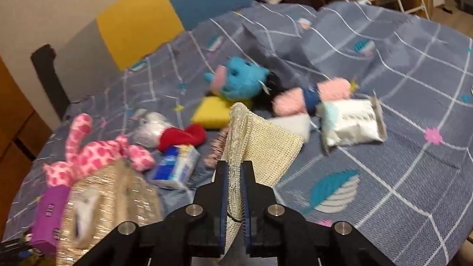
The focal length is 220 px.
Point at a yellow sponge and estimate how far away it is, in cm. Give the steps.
Pixel: (211, 112)
Edges: (206, 129), (220, 97)
Apparent span = sqrt((220 - 206)**2 + (129 - 97)**2) = 35 px
Real span ~ 6.7 cm
Distance from the camera = focal length * real span / apparent span = 220 * 6.7 / 35 = 42.1 cm
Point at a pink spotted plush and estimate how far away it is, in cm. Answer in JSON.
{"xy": [95, 154], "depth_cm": 28.4}
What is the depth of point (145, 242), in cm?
6.3
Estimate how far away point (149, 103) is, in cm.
63.8
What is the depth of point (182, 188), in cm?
29.8
